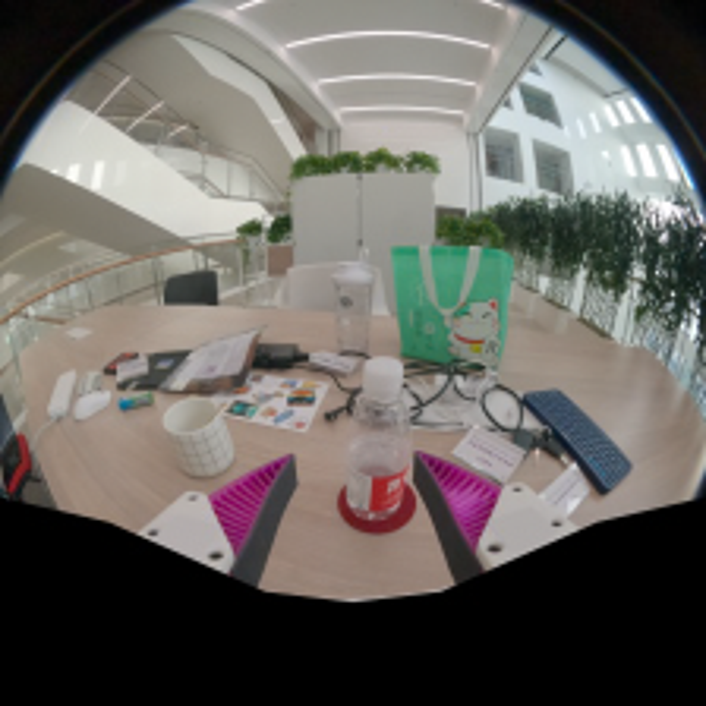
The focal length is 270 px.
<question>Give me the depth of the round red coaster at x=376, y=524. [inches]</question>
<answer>The camera is 9.6 inches from the round red coaster at x=376, y=524.</answer>
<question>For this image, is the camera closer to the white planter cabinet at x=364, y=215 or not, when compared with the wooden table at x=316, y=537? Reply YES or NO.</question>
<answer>NO</answer>
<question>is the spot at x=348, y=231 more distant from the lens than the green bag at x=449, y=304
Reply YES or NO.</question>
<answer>YES</answer>
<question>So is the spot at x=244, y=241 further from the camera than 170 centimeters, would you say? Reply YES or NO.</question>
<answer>YES</answer>
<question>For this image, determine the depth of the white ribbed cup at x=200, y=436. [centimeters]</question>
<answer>Depth: 26.6 centimeters.</answer>
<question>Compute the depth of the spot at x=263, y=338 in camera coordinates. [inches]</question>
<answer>29.0 inches.</answer>
